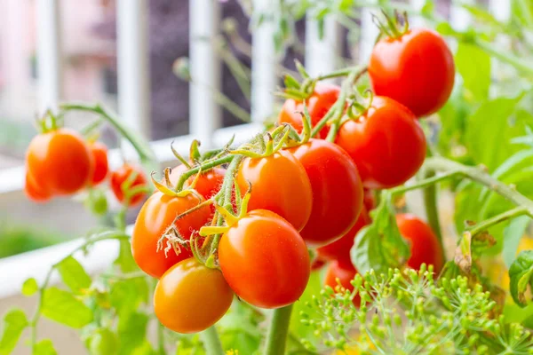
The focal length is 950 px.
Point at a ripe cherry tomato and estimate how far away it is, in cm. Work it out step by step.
Pixel: (329, 191)
Opposite edges: (324, 140), (334, 240)
Size in the image = √((334 − 324)² + (240 − 140)²) = 100 px
True size ≈ 3.9 cm
Depth = focal length × true size / size in the image = 950 × 3.9 / 100 = 37.0 cm
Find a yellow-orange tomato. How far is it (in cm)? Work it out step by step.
Pixel: (158, 226)
Opposite edges: (139, 266), (191, 193)
Size in the image = √((191 − 139)² + (266 − 193)²) = 90 px
True size ≈ 3.3 cm
Depth = focal length × true size / size in the image = 950 × 3.3 / 90 = 34.8 cm
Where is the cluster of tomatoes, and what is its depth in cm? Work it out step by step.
Pixel: (75, 168)
Opposite edges: (26, 158), (147, 181)
Size in the image = √((147 − 26)² + (181 − 158)²) = 123 px
True size ≈ 6.9 cm
Depth = focal length × true size / size in the image = 950 × 6.9 / 123 = 53.3 cm
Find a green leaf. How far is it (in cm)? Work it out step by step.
Pixel: (380, 241)
Opposite edges: (373, 269), (389, 193)
Size in the image = √((389 − 373)² + (269 − 193)²) = 78 px
True size ≈ 3.6 cm
Depth = focal length × true size / size in the image = 950 × 3.6 / 78 = 43.8 cm
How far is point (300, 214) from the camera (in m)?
0.351
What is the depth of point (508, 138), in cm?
59.2
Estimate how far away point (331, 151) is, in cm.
37.1
